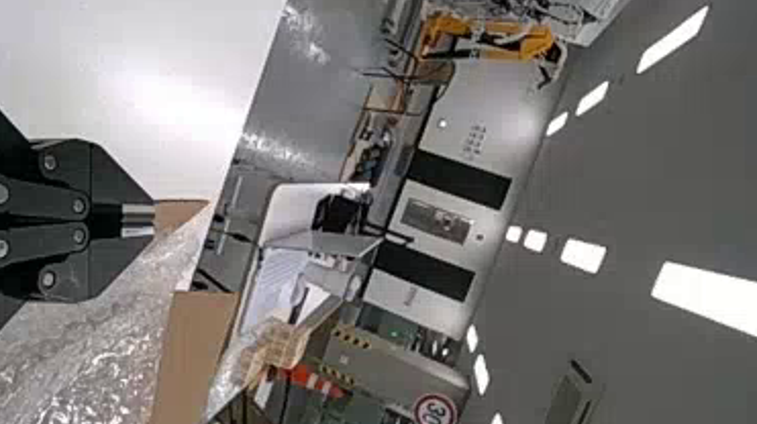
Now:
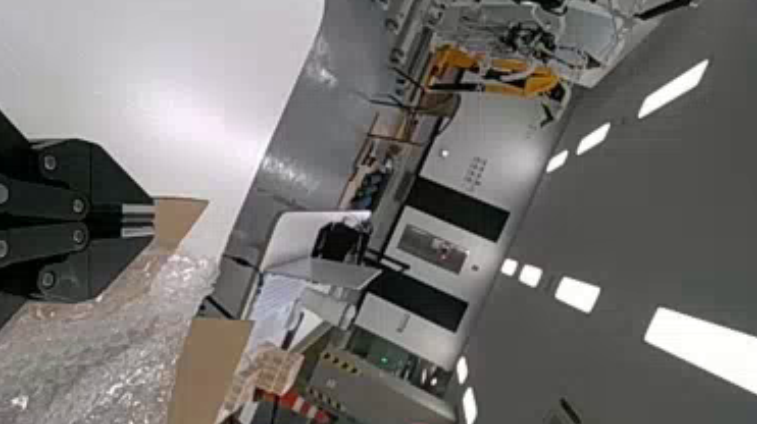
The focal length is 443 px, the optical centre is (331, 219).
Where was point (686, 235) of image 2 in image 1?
[690, 188]
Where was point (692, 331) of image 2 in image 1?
[699, 283]
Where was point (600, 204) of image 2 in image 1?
[602, 164]
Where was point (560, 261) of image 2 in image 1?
[564, 224]
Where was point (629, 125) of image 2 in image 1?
[628, 81]
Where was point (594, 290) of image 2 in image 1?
[600, 250]
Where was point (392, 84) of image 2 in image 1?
[385, 56]
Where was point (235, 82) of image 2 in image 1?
[208, 36]
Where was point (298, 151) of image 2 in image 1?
[295, 130]
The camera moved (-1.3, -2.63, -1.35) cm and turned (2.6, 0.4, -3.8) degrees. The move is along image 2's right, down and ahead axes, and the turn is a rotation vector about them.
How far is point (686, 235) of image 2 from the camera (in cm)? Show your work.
Same point in image 1: (690, 188)
Lens distortion: small
Without the rotation = (690, 188) rotated by (-2.6, -0.4, 3.8) degrees = (685, 232)
Shift in y = 232 - 235 = -3 px, too small to triangulate
Depth by eye ≈ 322.6 cm
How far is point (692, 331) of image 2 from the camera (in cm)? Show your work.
Same point in image 1: (699, 283)
Lens distortion: small
Without the rotation = (699, 283) rotated by (-2.6, -0.4, 3.8) degrees = (691, 328)
Shift in y = 328 - 331 = -3 px, too small to triangulate
Depth by eye ≈ 272.6 cm
